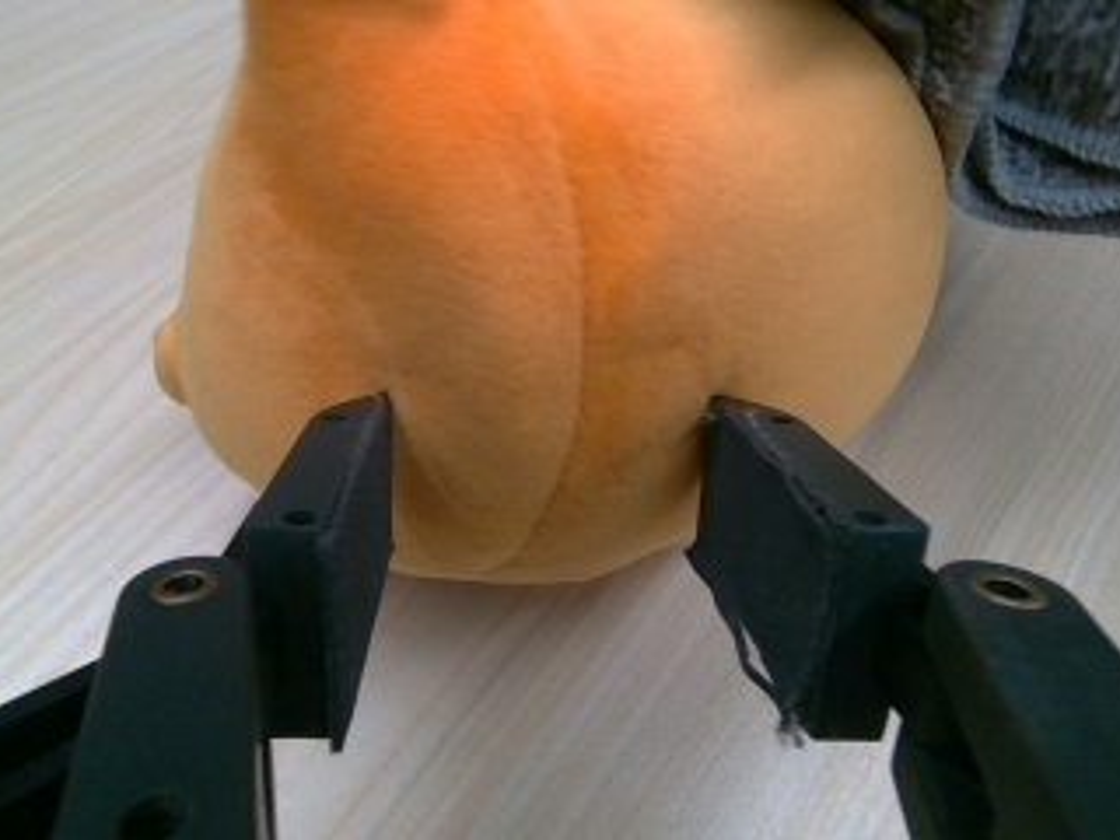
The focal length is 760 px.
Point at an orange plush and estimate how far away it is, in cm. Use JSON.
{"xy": [572, 211], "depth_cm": 10.8}
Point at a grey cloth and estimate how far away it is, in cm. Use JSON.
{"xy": [1072, 89], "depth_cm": 12.8}
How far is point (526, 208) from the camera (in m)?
0.108
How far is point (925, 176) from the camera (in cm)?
13.2
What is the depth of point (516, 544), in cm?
12.1
